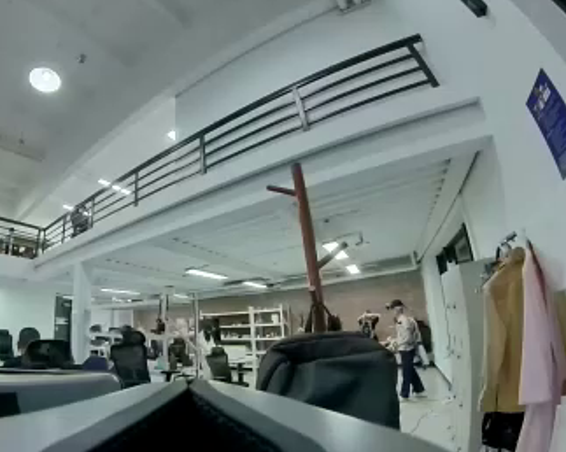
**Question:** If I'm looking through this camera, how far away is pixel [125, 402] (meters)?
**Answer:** 0.07m

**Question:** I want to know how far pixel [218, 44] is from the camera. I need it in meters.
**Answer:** 3.58m

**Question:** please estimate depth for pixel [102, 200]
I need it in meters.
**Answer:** 3.77m

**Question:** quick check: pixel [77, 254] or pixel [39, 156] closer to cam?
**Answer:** Pixel [77, 254]

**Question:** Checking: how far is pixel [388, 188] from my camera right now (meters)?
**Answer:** 3.29m

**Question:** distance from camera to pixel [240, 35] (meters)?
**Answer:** 3.53m

